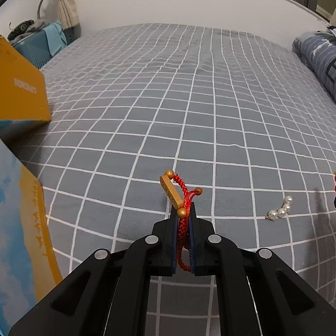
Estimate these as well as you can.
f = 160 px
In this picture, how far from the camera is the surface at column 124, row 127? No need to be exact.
~25 cm.

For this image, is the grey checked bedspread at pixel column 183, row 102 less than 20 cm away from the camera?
No.

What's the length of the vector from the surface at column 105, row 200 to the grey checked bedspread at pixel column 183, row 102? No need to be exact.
~23 cm.

